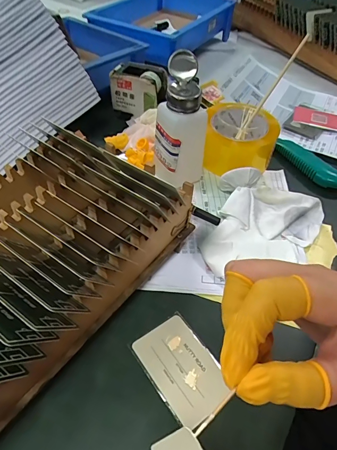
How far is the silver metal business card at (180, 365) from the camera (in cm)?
28.8
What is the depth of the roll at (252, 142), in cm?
47.5
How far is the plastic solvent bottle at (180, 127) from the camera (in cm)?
40.0
